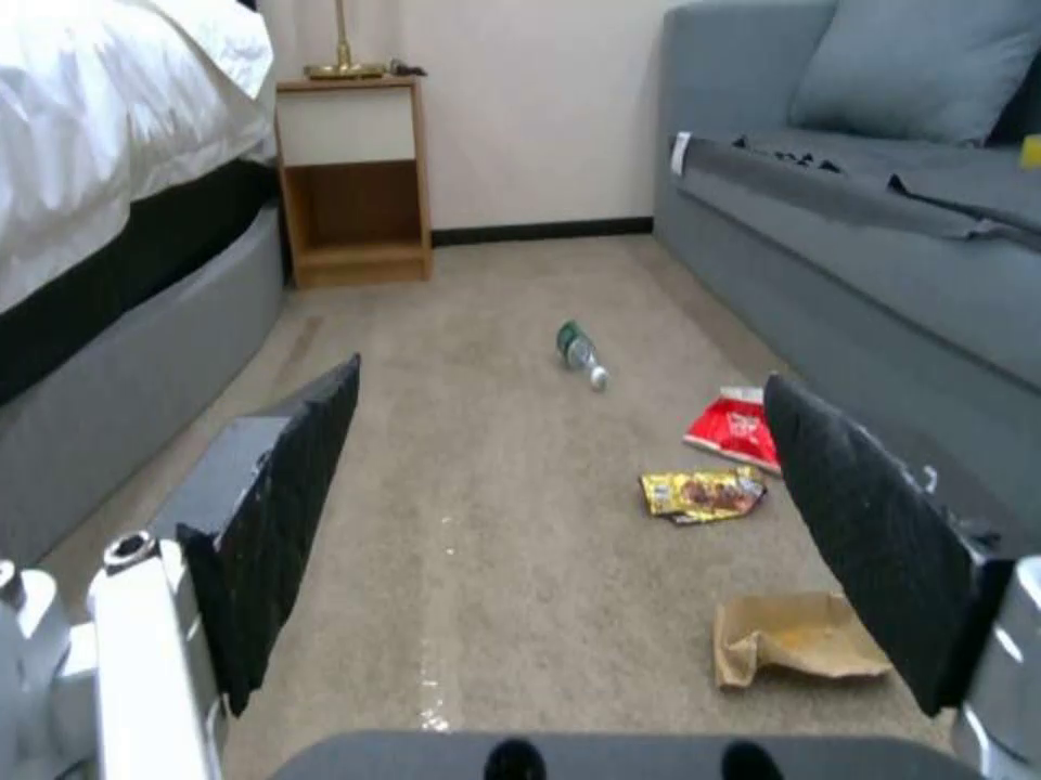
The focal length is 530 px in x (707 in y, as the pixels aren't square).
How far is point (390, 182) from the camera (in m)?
1.812
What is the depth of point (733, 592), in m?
0.668
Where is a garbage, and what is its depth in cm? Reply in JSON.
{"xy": [804, 632], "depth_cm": 56.9}
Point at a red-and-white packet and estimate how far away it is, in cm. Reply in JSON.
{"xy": [732, 429], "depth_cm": 88.7}
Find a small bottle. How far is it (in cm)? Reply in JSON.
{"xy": [576, 348], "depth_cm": 111.3}
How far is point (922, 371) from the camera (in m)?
0.776
